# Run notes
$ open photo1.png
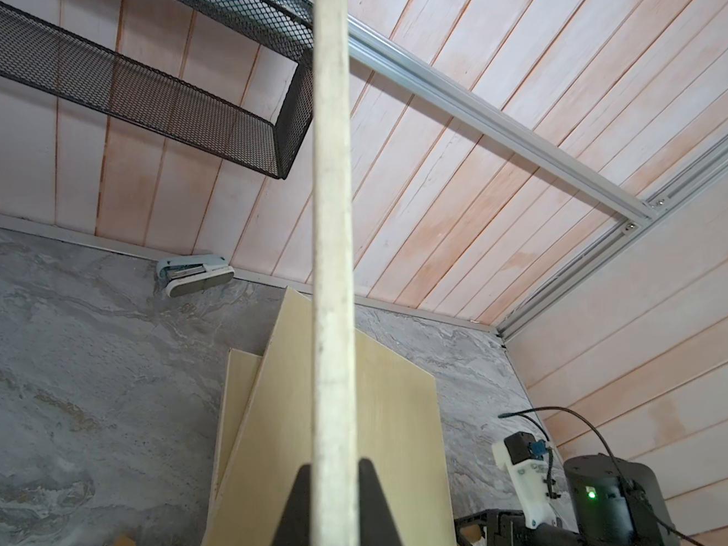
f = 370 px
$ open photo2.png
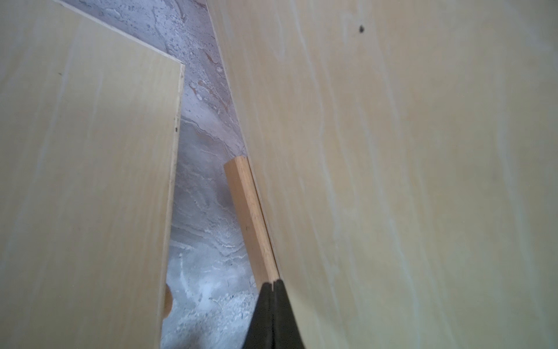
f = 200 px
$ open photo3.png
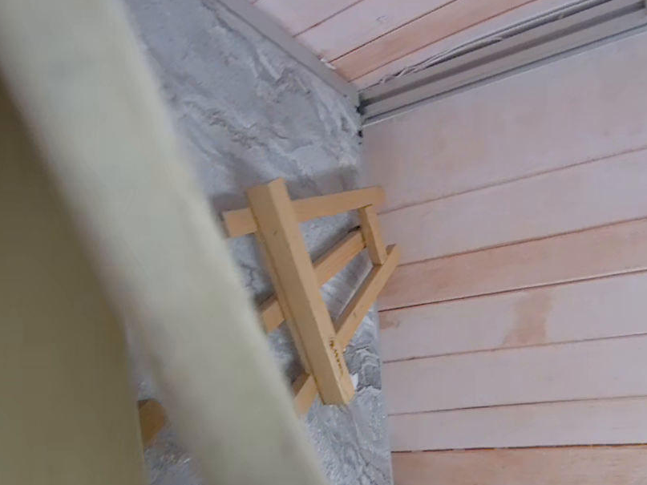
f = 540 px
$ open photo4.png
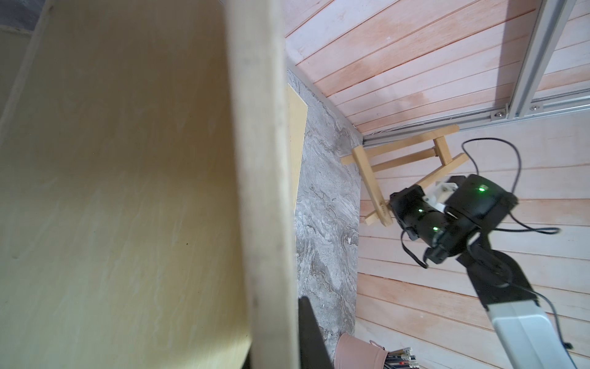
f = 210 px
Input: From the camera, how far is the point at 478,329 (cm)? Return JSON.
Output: {"answer_cm": 52.0}
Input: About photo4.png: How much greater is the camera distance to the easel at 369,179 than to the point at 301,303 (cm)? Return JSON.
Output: {"answer_cm": 35.1}
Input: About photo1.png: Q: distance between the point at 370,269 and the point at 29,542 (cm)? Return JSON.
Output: {"answer_cm": 55.0}
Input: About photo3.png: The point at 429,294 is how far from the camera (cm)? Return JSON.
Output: {"answer_cm": 70.0}
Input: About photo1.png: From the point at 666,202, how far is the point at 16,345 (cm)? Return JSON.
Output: {"answer_cm": 101.8}
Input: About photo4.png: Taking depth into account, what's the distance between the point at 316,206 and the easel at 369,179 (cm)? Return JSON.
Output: {"answer_cm": 12.7}
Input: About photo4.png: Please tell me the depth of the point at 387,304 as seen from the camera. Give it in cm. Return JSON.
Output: {"answer_cm": 65.1}
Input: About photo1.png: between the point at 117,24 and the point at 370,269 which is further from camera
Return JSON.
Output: {"answer": "point at 370,269"}
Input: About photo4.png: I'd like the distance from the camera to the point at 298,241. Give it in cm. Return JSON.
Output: {"answer_cm": 42.1}
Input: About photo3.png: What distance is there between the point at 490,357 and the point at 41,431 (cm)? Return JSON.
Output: {"answer_cm": 53.6}
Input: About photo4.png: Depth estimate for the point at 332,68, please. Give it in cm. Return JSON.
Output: {"answer_cm": 44.9}
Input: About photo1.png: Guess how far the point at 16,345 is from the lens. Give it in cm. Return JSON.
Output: {"answer_cm": 37.0}
